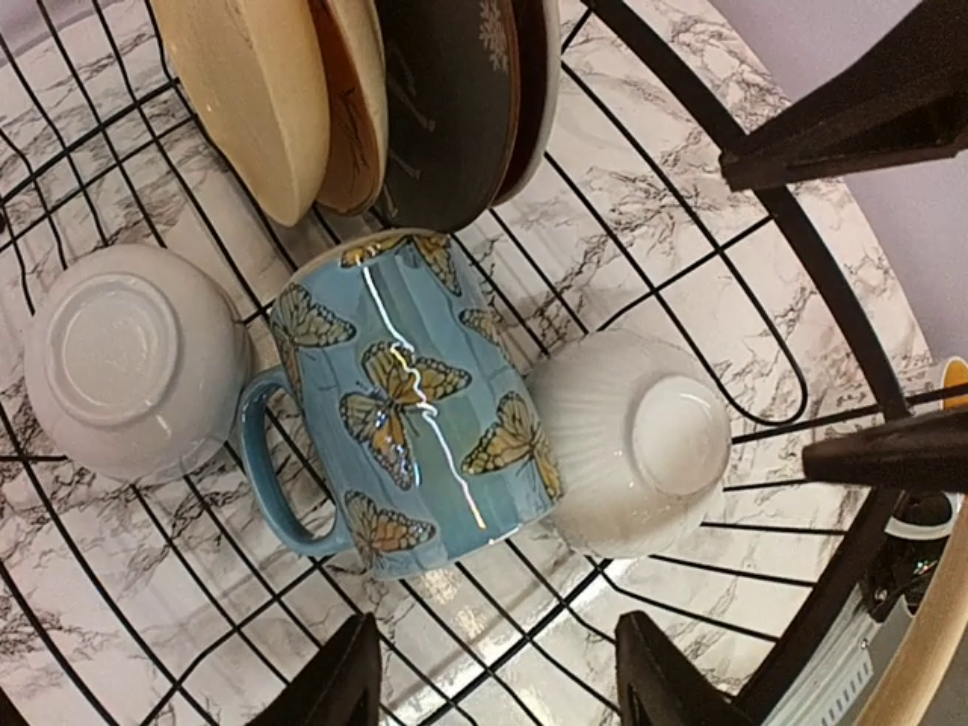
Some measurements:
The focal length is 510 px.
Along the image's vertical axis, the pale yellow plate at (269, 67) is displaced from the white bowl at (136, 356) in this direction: up.
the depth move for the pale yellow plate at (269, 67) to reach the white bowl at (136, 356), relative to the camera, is farther
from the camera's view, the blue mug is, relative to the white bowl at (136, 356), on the right.
